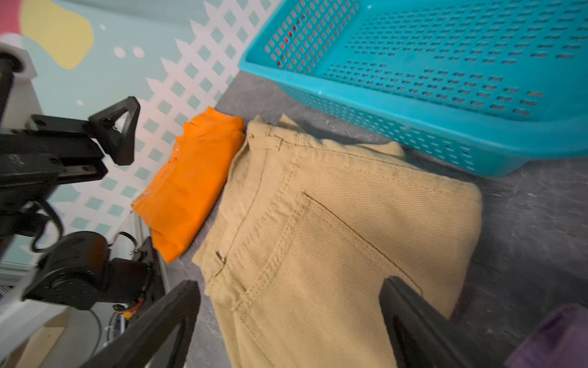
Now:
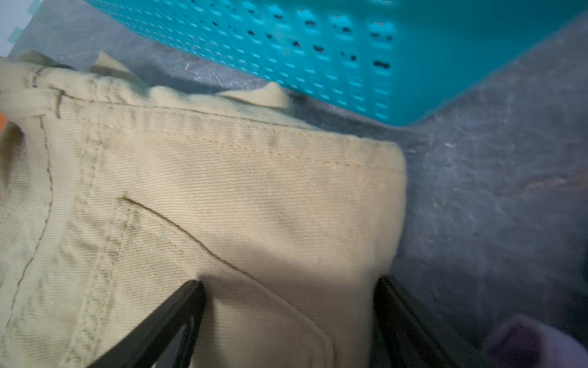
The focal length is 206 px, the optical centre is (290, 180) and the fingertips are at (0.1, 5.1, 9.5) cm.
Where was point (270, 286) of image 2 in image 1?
[383, 252]
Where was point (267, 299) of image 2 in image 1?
[380, 259]
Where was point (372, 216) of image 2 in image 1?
[454, 223]
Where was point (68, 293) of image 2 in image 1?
[272, 234]
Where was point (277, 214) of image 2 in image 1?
[394, 212]
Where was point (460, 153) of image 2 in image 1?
[541, 201]
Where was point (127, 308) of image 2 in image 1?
[298, 249]
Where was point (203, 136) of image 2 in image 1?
[354, 167]
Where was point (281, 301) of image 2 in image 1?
[389, 262]
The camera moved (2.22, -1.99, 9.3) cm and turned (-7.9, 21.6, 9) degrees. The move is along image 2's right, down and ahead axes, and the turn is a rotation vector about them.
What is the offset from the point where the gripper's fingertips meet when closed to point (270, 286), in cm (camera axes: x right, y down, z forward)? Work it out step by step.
In image 1: (383, 252)
Lens distortion: small
Corrected for the turn = (383, 252) rotated by (7.9, -21.6, -9) degrees = (305, 208)
Parallax in y = 208 − 286 = -78 px
Pixels from centre = 208 − 180 = 28 px
Depth = (focal length × move down − pixels from centre × move ahead) / parallax = (206 × (-1.99) − 28 × 9.3) / (-78) = (-409.94 − 260.4) / (-78) = -670.34 / (-78) = 8.6 cm
Right of the camera ≈ -0.8 cm
Down from the camera ≈ 4.1 cm
Offset = (right, down, depth) − fingertips = (-0.8, 4.1, 8.6) − (0.1, 5.1, 9.5) = (-0.9, -1.0, -0.9) cm
Between the fingers? maybe
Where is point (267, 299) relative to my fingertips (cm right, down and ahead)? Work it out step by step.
In image 1: (380, 259)
Lens distortion: small
Corrected for the turn = (380, 259) rotated by (7.9, -21.6, -9) degrees = (303, 215)
Parallax in y = 215 − 299 = -84 px
Pixels from centre = 215 − 180 = 35 px
Depth = (focal length × move down − pixels from centre × move ahead) / parallax = (206 × (-1.99) − 35 × 9.3) / (-84) = (-409.94 − 325.5) / (-84) = -735.44 / (-84) = 8.8 cm
Right of the camera ≈ -1.0 cm
Down from the camera ≈ 4.7 cm
Offset = (right, down, depth) − fingertips = (-1.0, 4.7, 8.8) − (0.1, 5.1, 9.5) = (-1.1, -0.4, -0.7) cm
Between the fingers? yes
